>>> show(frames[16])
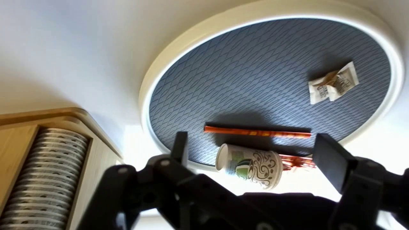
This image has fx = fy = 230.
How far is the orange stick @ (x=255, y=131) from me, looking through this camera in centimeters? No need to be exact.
47 cm
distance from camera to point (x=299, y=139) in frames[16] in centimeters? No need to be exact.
51 cm
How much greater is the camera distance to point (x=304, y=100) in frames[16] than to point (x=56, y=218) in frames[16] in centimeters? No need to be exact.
6 cm
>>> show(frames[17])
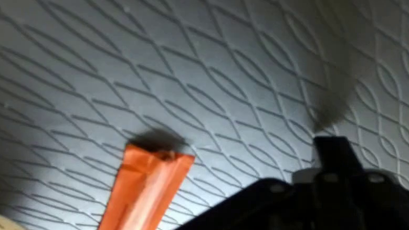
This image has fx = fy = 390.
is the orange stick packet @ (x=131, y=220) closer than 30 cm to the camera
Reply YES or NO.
YES
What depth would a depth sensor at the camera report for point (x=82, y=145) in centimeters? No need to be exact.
15 cm
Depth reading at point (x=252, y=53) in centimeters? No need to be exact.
14 cm
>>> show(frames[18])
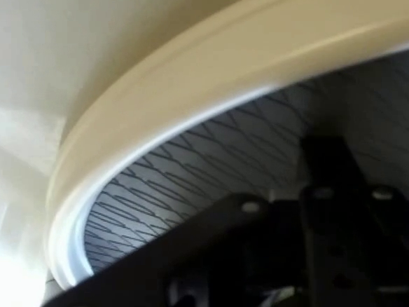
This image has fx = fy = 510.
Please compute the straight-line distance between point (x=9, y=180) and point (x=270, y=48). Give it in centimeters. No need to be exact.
18 cm
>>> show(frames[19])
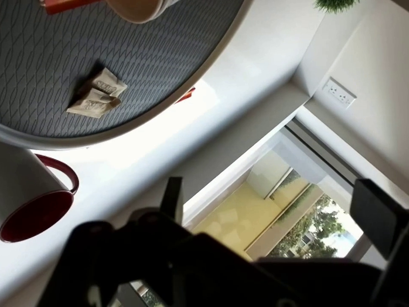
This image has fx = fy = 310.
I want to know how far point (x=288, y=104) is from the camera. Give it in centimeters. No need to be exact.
111 cm
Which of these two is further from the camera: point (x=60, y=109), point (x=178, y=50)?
Point (x=178, y=50)
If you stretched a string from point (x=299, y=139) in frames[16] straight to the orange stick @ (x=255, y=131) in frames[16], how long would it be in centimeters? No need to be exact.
12 cm
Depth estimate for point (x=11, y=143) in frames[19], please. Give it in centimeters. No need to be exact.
36 cm
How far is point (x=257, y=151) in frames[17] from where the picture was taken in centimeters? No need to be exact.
17 cm
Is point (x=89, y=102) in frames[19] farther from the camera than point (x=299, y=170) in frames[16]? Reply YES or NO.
NO
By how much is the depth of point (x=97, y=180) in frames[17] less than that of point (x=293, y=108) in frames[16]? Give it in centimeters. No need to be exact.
26 cm
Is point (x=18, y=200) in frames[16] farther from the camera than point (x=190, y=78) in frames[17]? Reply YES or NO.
YES
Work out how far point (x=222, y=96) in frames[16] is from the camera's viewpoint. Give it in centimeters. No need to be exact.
39 cm
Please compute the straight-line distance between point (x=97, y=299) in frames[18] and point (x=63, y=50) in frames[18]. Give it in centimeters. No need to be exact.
10 cm
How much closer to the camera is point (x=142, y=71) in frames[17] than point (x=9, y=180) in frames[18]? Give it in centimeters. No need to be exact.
12 cm
